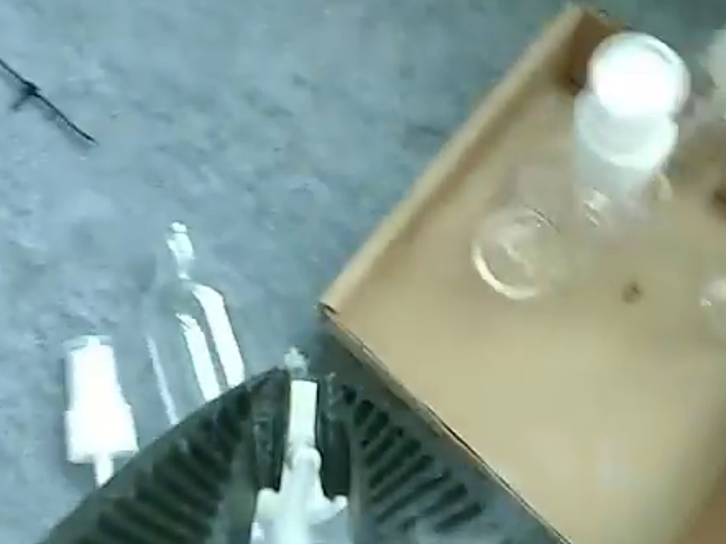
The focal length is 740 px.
- I want to know how far the point at (160, 270) is from the camera. (in mm)
- 285 mm
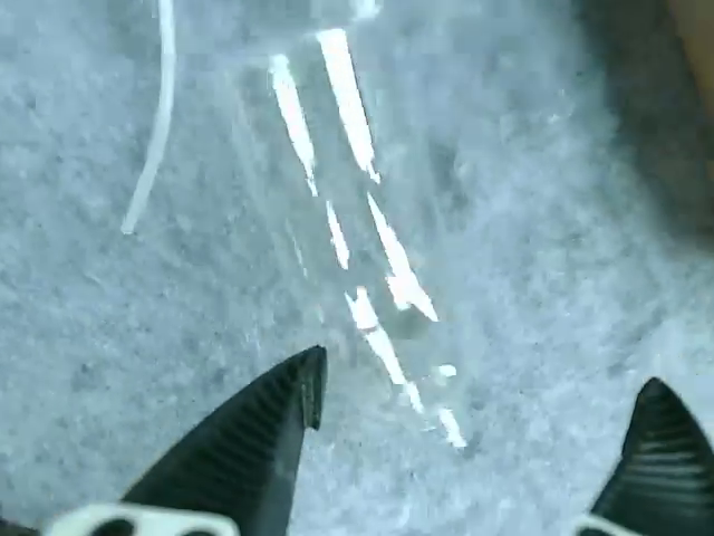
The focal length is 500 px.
- I want to know how far the point at (460, 345) is from the camera. (in mm)
- 149 mm
